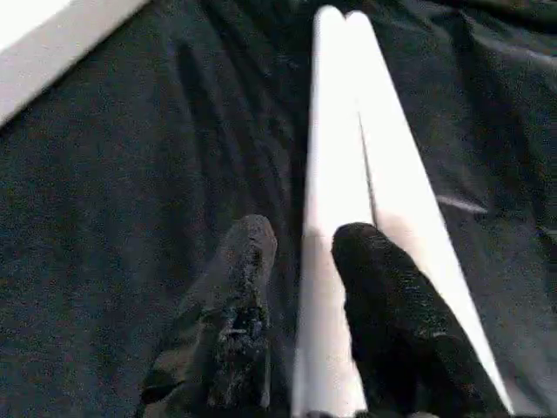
Q1. Which is farther out, pixel (298, 216) or pixel (430, 171)?
A1. pixel (430, 171)

Q2. Could you work out the distance between pixel (430, 171) and pixel (281, 384), in inches?
A2. 6.7

Q3. What's the z-distance of pixel (399, 84) from the camera, in inches?
A3. 11.6

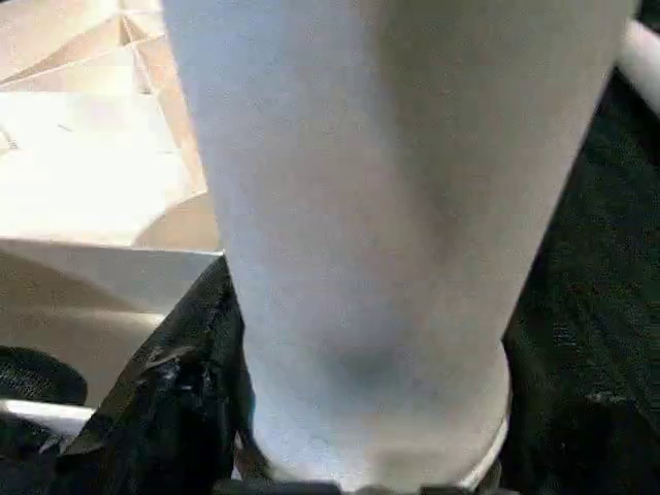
Q4. Which is farther out, pixel (417, 234) or pixel (376, 461)?
A4. pixel (376, 461)

Q5. Could you work out the distance between pixel (414, 203) and pixel (376, 461), in inches?
A5. 2.1

Q6. What's the z-distance of pixel (414, 203) from the camera, in inches?
A6. 1.7

